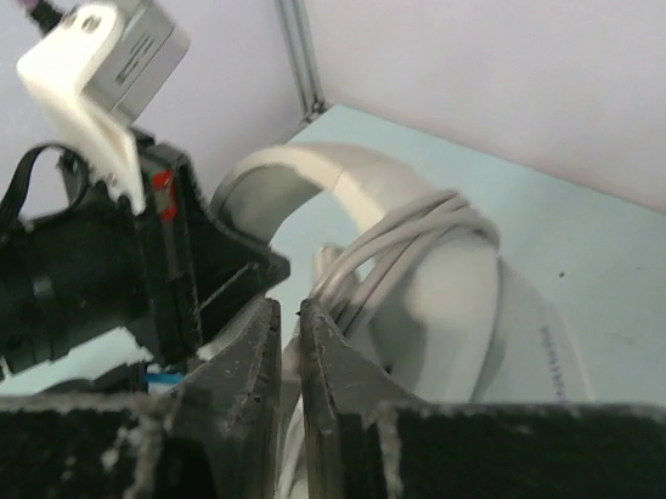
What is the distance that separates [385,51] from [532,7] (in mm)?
224

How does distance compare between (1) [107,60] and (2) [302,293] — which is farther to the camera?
(2) [302,293]

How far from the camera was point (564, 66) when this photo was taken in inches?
22.59

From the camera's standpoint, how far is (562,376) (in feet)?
0.518

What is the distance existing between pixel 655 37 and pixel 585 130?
0.125m

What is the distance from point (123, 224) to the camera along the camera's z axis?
0.646 ft

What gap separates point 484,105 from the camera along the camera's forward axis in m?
0.680

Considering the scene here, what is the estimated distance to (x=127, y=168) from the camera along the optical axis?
18.2cm

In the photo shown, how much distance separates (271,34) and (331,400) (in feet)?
2.660

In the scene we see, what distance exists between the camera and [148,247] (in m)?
0.196

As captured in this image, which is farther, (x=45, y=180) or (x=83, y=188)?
(x=45, y=180)

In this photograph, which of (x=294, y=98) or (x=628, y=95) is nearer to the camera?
(x=628, y=95)

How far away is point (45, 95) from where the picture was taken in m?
0.178

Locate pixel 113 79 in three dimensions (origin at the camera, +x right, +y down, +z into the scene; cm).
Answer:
(-7.3, -5.6, 16.7)

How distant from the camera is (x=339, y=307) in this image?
14.7cm

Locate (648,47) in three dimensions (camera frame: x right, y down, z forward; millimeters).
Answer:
(293, -189, 509)

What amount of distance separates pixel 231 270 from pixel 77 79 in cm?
12.3
